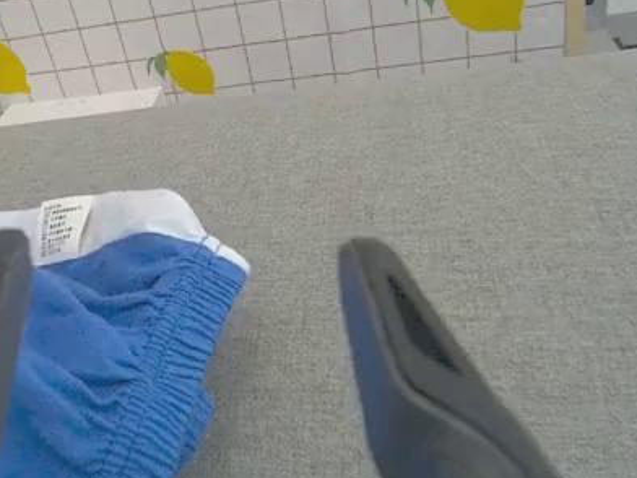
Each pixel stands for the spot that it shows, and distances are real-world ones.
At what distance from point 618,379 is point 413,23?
2.337 feet

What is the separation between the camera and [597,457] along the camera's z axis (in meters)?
0.21

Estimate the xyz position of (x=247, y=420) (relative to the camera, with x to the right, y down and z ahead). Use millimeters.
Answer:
(-21, 51, 232)

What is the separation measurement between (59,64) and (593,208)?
805 millimetres

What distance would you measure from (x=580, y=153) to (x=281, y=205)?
11.1 centimetres

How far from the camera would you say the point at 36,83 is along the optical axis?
0.97 meters

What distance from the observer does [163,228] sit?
9.66 inches

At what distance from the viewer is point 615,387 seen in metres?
0.23

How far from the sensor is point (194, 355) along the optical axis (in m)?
0.20

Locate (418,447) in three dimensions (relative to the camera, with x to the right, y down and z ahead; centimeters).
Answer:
(0.9, 2.1, 8.6)

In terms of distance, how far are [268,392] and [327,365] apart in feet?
0.06

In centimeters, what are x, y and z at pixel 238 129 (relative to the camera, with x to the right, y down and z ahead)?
(-3.9, -5.2, 38.4)

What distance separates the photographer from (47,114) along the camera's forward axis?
95.6cm

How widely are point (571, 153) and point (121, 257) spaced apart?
0.587 ft

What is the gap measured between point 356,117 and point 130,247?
0.17 metres

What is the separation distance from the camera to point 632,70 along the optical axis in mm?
379

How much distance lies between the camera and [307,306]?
266 mm

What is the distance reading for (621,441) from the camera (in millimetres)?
216
